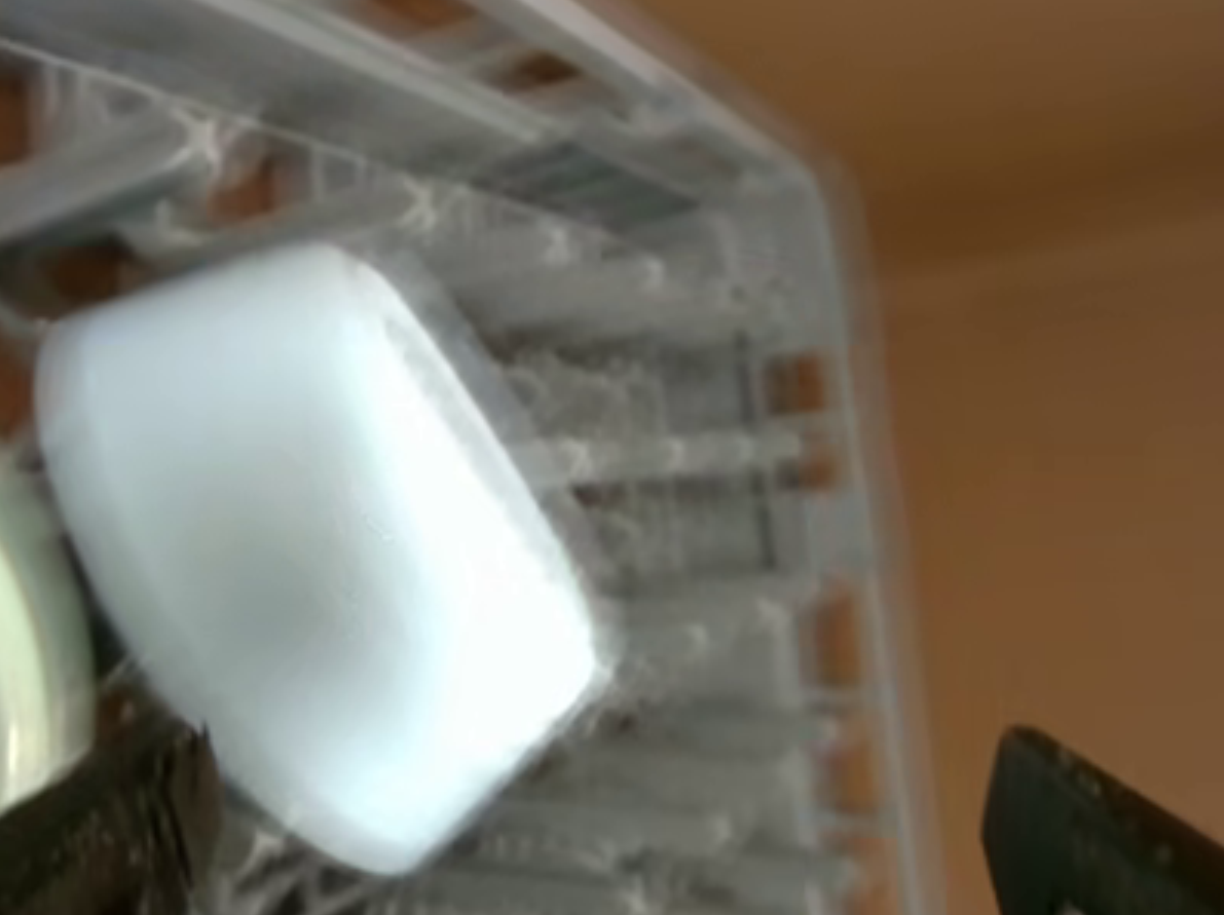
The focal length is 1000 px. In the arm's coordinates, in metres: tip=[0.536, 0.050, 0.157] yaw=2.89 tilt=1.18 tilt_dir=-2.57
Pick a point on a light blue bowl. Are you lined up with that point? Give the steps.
Light blue bowl: at (328, 593)
Going straight down, the gripper lands at: (160, 754)
Error right in the image ≈ 0.017 m
Error up in the image ≈ 0.022 m
Image right, in the arm's axes = (cos(yaw), sin(yaw)) = (cos(2.89), sin(2.89)) = (-0.969, 0.249)
Image up, in the arm's axes = (-sin(yaw), cos(yaw)) = (-0.249, -0.969)
Move = error right × image right + error up × image up = 0.017 × (-0.969, 0.249) + 0.022 × (-0.249, -0.969) = (-0.022, -0.017) m
Goal = tip + move = (0.536, 0.050) + (-0.022, -0.017) = (0.514, 0.033) m
Length of the move = √((-0.022)² + (-0.017)²) = 0.028 m
Lined up (within 0.02 m)? 0.028 ≥ 0.02, so no
